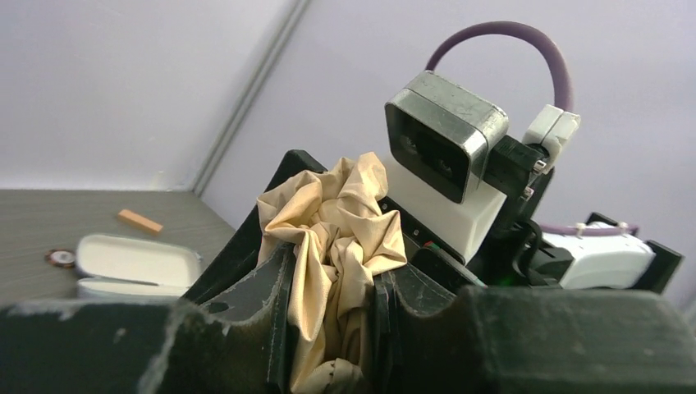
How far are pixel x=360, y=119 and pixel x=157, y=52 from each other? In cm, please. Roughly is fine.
About 43 centimeters, straight-line.
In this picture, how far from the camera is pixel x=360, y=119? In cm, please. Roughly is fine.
83 centimeters or so.
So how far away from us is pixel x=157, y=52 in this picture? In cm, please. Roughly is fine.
Somewhere near 66 centimeters.
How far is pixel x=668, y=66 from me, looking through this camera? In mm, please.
Maybe 632 millimeters.
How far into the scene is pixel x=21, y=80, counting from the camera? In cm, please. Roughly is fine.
About 51 centimeters from the camera.
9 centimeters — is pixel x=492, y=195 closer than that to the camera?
no
